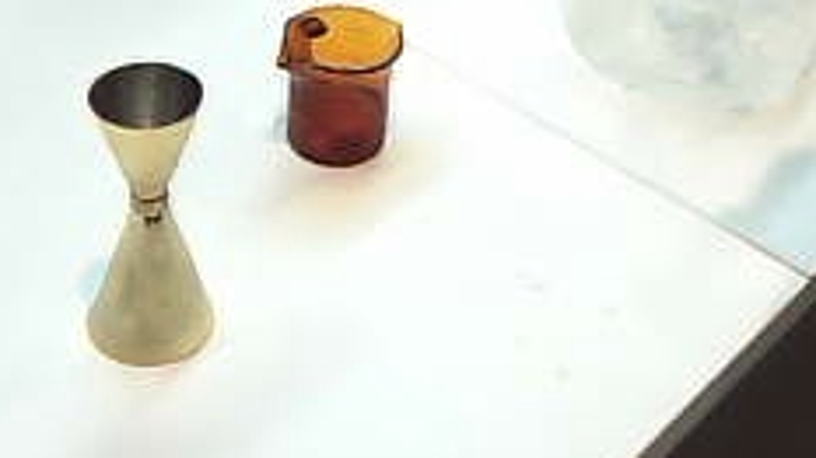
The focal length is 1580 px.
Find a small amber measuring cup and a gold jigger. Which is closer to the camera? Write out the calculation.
Small amber measuring cup: at (341, 47), depth ≈ 76.4 cm
Gold jigger: at (145, 316), depth ≈ 66.4 cm
Compare the depths: 66.4 < 76.4
Answer: gold jigger
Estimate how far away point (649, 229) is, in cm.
78.9
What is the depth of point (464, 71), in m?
0.88
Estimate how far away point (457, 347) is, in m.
0.70
